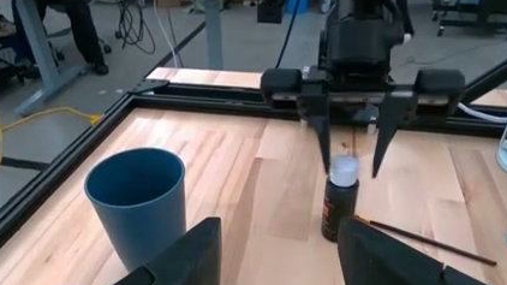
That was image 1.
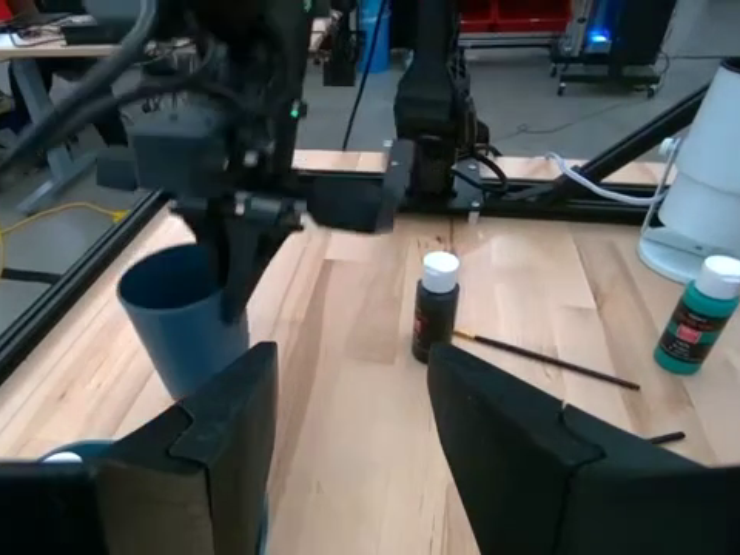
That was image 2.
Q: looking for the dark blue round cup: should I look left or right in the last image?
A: left
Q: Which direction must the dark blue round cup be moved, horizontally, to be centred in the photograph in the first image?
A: right
